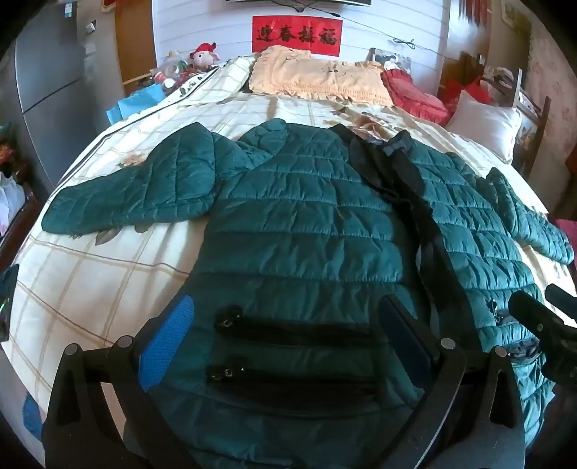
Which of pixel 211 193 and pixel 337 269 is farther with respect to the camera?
pixel 211 193

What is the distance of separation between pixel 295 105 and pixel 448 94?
3.567ft

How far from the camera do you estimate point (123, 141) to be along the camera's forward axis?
1.362 feet

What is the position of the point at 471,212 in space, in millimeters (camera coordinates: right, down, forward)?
(274, -35, 242)

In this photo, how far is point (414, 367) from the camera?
0.063 metres

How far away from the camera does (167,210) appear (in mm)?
229

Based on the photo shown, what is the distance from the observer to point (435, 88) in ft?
2.949

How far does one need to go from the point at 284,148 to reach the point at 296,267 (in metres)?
0.203

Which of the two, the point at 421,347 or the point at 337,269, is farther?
the point at 337,269

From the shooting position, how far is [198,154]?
25.9 cm

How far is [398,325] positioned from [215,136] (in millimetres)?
302

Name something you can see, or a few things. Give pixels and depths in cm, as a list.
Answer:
- cream checked bedspread [108,274]: 19.8 cm
- dark green quilted puffer jacket [307,217]: 21.5 cm

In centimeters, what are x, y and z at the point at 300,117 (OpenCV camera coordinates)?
(3.8, -29.4, 49.4)

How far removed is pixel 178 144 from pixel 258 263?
0.706 feet

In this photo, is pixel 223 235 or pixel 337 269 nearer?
pixel 337 269

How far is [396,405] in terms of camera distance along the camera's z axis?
0.329 feet

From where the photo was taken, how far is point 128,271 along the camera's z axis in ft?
0.666

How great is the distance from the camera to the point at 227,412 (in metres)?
0.104
